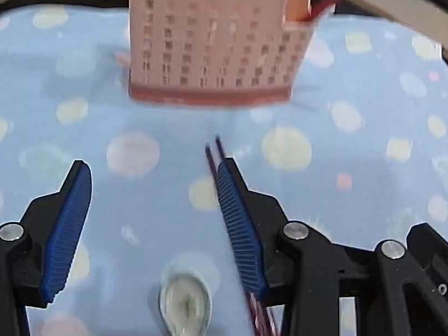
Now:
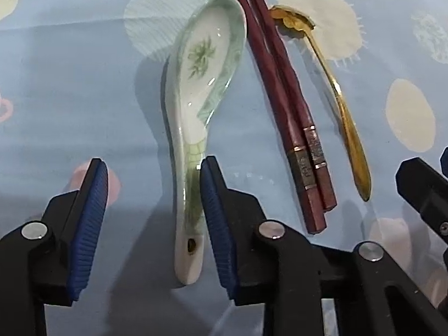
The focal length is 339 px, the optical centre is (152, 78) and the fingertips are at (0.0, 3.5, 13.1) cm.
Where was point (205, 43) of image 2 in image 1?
[188, 299]
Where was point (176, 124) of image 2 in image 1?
out of view
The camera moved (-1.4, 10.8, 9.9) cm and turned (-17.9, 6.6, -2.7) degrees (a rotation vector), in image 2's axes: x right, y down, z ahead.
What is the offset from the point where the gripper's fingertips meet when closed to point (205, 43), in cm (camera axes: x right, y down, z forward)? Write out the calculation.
Match in image 1: (188, 299)
Lens distortion: too large to triangulate
Depth ≈ 14.3 cm
Right of the camera = (x - centre x) · depth / focal length = (205 - 152) · 14.3 / 339 = 2.2 cm
Down from the camera = (y - centre y) · depth / focal length = (43 - 78) · 14.3 / 339 = -1.5 cm
From the fingertips = (right, down, depth) - fingertips = (2.2, -1.5, 14.3) - (0.0, 3.5, 13.1) = (2.2, -5.0, 1.2) cm
Between the fingers? no
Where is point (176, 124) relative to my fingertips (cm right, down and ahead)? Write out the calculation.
Match in image 1: out of view, so can't triangulate
Depth ≈ 13.3 cm
Right of the camera = (x - centre x) · depth / focal length = (176 - 152) · 13.3 / 339 = 0.9 cm
Down from the camera = (y - centre y) · depth / focal length = (124 - 78) · 13.3 / 339 = 1.8 cm
From the fingertips = (right, down, depth) - fingertips = (0.9, 1.8, 13.3) - (0.0, 3.5, 13.1) = (0.9, -1.7, 0.2) cm
Between the fingers? maybe
